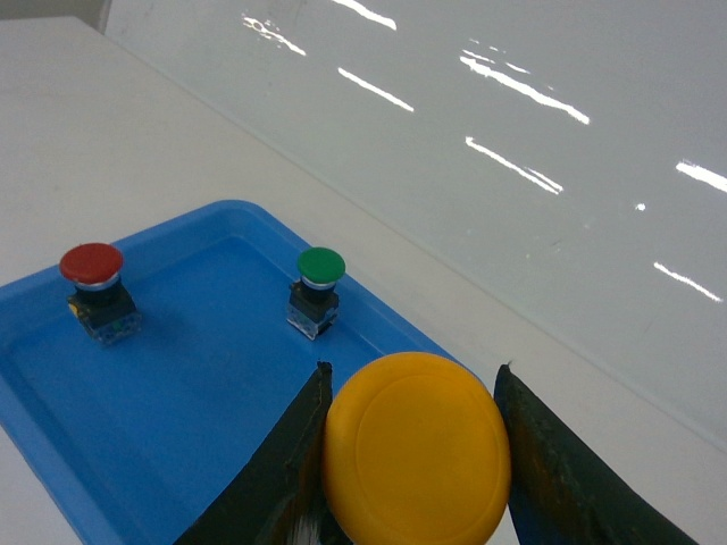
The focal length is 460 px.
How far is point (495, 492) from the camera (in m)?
0.081
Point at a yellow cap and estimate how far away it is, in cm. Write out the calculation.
Location: (417, 451)
Edges: (324, 448), (508, 448)
Apparent size = 508 − 324 = 184 px
True size ≈ 3.4 cm
Depth = focal length × true size / apparent size = 460 × 3.4 / 184 = 8.5 cm
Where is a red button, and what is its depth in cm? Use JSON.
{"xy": [89, 263], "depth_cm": 30.6}
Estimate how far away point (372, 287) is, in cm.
45.9
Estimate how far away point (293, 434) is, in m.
0.077
